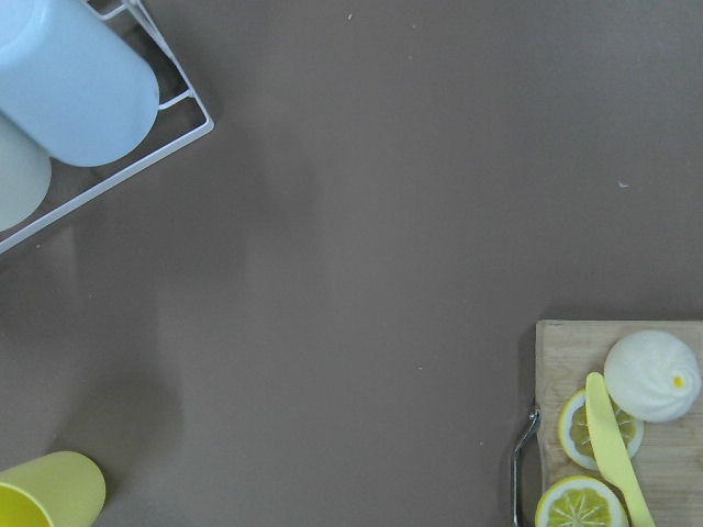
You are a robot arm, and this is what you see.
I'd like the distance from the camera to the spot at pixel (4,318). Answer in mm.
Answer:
Around 359 mm.
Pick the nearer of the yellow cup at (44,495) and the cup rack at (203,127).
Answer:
The yellow cup.
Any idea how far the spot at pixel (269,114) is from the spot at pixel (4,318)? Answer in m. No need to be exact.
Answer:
Around 0.24 m.
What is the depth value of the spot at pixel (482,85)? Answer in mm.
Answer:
Around 364 mm.
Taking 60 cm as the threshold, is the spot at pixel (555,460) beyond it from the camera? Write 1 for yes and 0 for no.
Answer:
0
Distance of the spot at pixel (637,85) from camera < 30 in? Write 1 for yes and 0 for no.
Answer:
1
